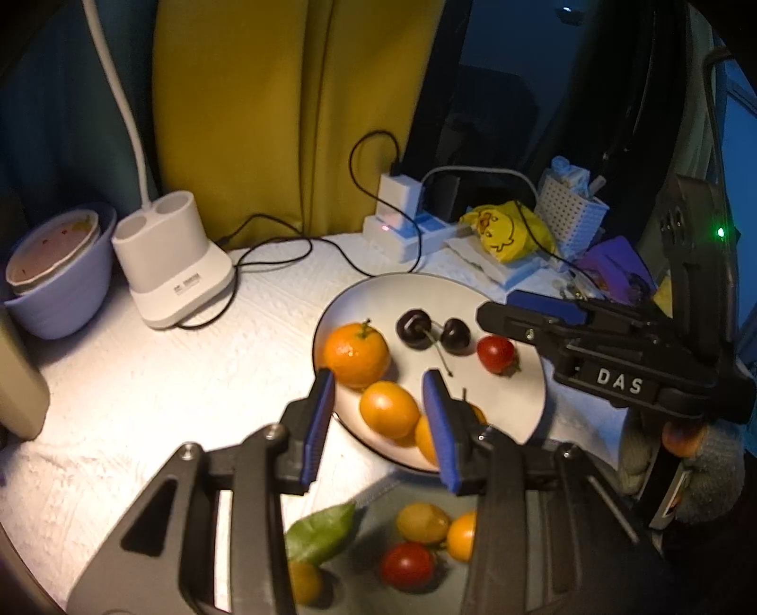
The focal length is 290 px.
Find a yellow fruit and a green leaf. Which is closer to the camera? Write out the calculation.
Yellow fruit: at (390, 410), depth ≈ 15.6 cm
Green leaf: at (316, 537), depth ≈ 11.5 cm
Depths: 11.5 < 15.6
Closer to the camera: green leaf
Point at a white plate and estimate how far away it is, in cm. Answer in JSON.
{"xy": [511, 404], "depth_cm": 19.4}
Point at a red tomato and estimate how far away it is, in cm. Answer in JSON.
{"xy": [495, 351], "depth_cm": 20.8}
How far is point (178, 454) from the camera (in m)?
0.062
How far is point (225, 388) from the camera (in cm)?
17.7
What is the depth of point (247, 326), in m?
0.222
